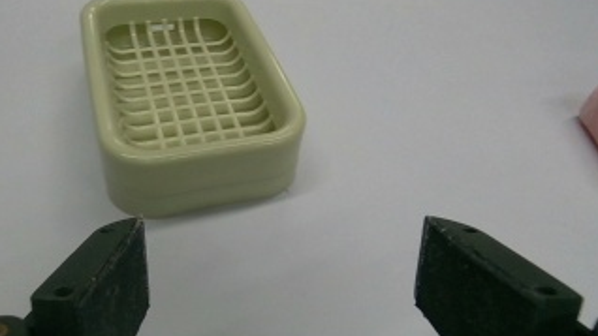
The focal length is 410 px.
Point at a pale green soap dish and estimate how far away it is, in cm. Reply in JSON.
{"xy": [200, 113], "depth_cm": 19.4}
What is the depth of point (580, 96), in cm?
25.1
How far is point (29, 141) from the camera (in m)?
0.19
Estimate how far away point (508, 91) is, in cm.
24.8
